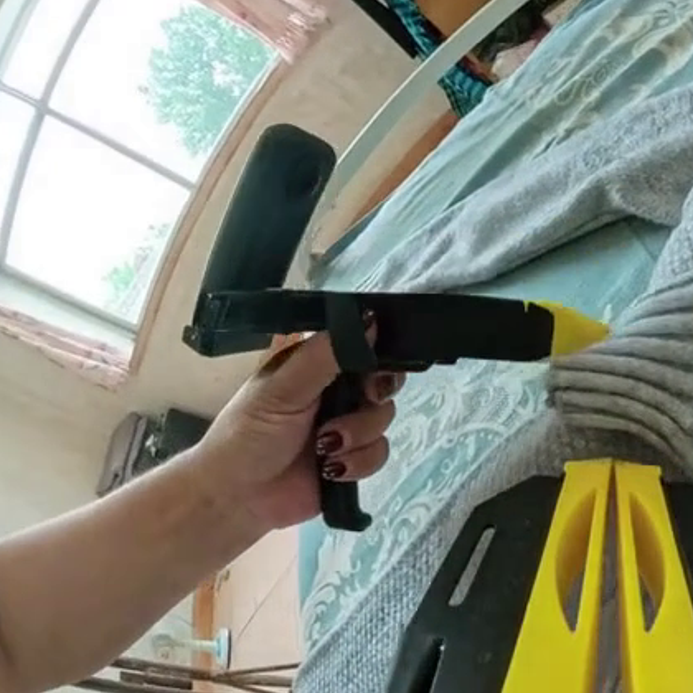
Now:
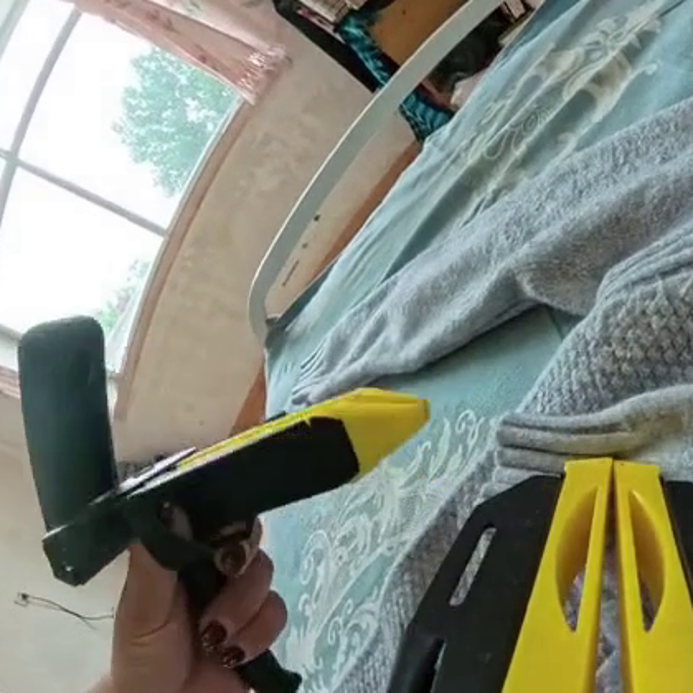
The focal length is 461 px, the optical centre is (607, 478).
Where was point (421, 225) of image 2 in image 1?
[486, 161]
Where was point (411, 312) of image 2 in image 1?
[482, 230]
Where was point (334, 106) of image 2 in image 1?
[372, 69]
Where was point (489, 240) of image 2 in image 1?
[566, 166]
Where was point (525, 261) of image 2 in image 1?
[615, 173]
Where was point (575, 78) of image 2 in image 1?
[644, 39]
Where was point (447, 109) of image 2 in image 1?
[487, 78]
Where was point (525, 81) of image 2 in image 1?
[591, 41]
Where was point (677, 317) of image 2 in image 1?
out of view
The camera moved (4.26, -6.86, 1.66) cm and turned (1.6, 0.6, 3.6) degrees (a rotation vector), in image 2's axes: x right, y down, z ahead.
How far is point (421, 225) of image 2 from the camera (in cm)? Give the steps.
Match in image 1: (486, 161)
Lens distortion: too large to triangulate
Depth by eye: about 47.3 cm
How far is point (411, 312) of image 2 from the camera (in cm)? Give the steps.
Match in image 1: (482, 230)
Lens distortion: too large to triangulate
Depth by eye: about 39.3 cm
